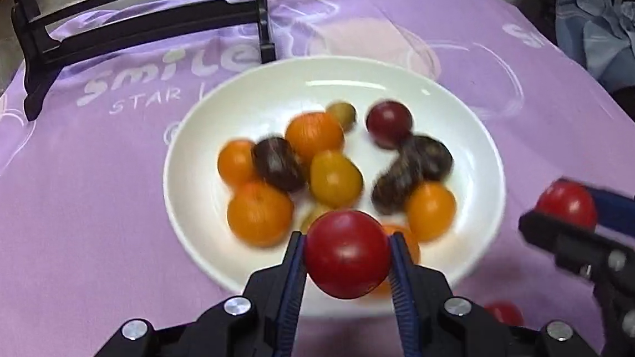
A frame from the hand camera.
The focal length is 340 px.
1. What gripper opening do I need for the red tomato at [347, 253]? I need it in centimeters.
Around 2.7 cm across.
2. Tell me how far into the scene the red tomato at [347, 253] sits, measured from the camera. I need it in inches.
4.0 in or so.
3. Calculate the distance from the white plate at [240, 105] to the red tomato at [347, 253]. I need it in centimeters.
Close to 23.0 cm.
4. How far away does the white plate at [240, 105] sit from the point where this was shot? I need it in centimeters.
Close to 29.6 cm.
